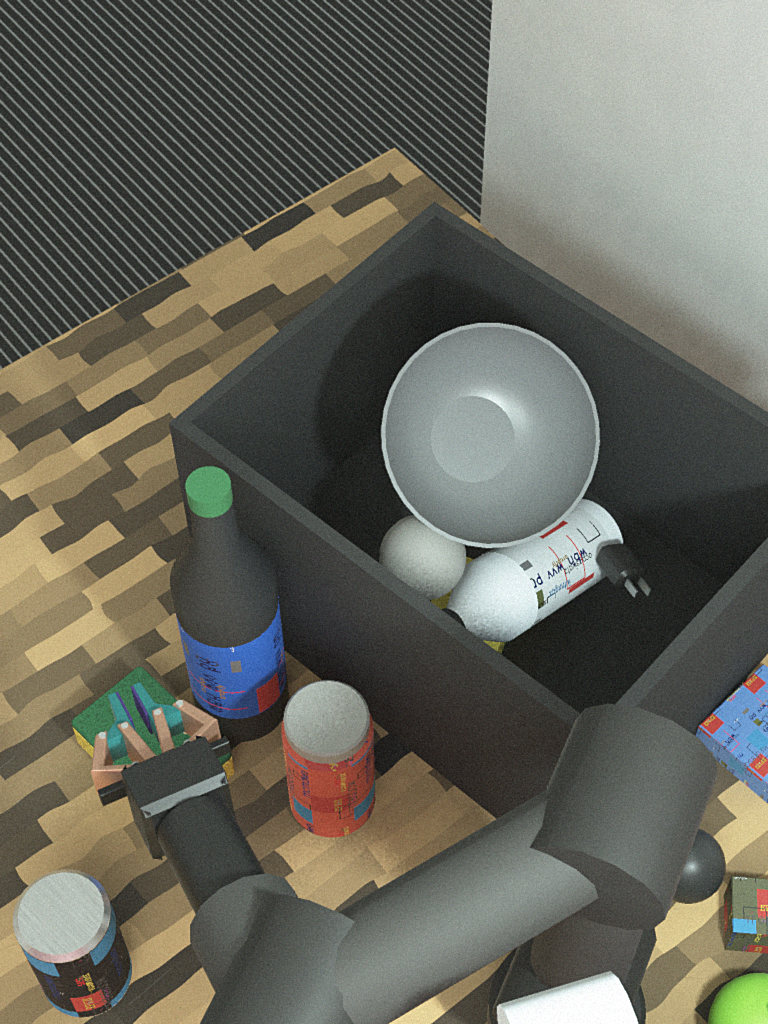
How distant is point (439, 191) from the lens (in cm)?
171.4

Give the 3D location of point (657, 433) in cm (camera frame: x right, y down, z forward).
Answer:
(21.7, -6.2, 137.6)

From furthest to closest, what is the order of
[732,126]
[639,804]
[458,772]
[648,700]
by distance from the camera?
[732,126]
[458,772]
[648,700]
[639,804]

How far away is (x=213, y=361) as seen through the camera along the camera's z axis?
1.594 m

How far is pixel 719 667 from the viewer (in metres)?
1.290

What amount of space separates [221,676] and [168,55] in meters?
1.753

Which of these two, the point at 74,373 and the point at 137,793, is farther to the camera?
the point at 74,373

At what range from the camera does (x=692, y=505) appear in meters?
1.408

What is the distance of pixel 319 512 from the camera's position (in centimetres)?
149.5

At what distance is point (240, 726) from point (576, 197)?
28.28 inches

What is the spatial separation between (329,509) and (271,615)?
256mm

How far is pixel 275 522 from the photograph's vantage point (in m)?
1.260

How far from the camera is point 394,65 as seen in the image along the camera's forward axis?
2.780 metres

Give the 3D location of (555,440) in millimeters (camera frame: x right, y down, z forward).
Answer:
(133, -55, 1339)

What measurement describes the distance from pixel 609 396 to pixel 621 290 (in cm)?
44.0

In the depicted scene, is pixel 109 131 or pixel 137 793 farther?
pixel 109 131

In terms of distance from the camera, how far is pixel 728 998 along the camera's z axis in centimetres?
119.9
